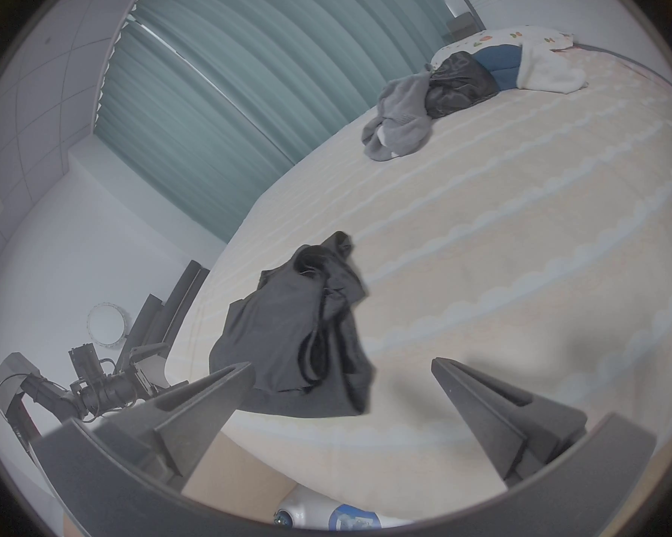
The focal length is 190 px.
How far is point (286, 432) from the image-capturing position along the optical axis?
160 millimetres

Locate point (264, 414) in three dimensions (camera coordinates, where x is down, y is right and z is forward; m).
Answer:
(0.172, -0.085, 0.190)

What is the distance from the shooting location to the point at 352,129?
823 mm

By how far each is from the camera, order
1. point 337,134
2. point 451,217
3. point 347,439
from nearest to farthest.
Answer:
point 347,439 < point 451,217 < point 337,134

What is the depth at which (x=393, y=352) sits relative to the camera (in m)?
0.149

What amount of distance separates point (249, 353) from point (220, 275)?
25.59 inches

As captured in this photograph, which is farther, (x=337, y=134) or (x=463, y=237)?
(x=337, y=134)

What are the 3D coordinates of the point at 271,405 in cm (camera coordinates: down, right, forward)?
(15.3, -7.2, 18.4)

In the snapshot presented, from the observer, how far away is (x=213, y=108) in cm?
119.0

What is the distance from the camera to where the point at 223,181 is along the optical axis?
1788mm

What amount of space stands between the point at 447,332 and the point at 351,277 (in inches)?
4.48

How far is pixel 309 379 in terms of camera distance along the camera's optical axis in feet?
0.550

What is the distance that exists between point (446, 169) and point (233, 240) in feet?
3.791

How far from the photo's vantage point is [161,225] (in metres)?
1.855

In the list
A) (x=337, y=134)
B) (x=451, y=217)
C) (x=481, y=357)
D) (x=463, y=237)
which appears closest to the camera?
(x=481, y=357)

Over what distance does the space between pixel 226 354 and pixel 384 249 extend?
300 mm

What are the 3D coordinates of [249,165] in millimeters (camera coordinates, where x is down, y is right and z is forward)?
(-984, -831, 1638)

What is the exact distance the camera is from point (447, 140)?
0.263 m

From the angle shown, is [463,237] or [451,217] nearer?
[463,237]

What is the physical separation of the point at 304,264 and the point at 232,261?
656mm

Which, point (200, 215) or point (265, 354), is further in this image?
point (200, 215)

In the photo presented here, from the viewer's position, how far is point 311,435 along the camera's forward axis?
0.472 ft

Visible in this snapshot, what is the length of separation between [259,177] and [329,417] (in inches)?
80.28
